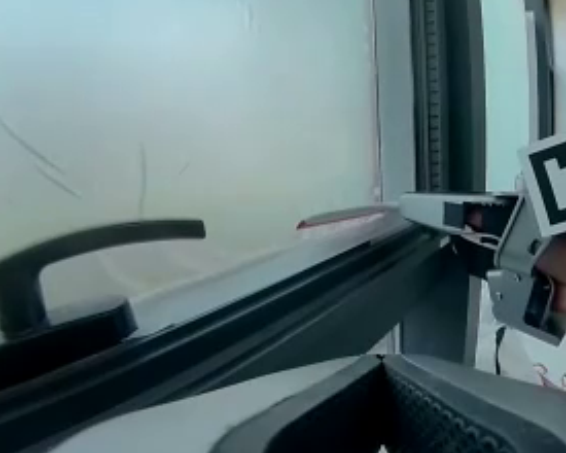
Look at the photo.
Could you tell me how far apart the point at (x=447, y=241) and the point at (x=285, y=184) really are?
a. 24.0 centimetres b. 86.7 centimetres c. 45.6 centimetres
a.
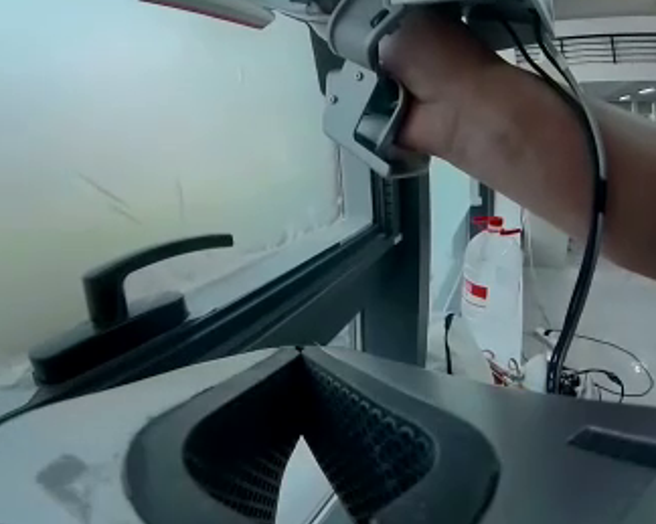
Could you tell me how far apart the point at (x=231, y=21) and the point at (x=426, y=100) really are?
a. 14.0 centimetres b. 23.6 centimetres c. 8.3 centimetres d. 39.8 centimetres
b.
